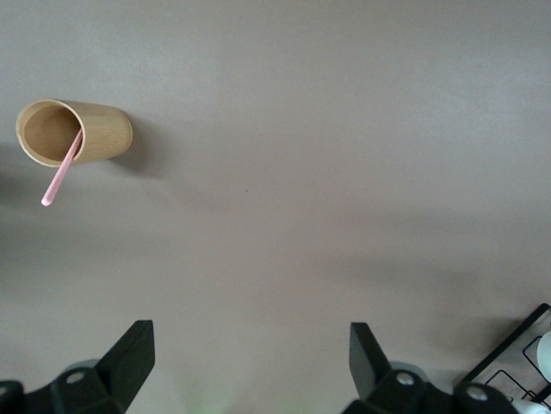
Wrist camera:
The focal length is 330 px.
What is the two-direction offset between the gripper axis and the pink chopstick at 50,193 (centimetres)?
Left 21.8 centimetres, up 5.4 centimetres
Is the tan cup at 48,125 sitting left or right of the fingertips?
Left
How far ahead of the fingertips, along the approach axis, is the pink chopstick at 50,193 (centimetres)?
About 18.1 centimetres
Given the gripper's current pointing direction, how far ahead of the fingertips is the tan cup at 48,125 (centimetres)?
About 28.7 centimetres
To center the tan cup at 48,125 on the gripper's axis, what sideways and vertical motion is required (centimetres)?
Left 28.6 centimetres, up 13.6 centimetres
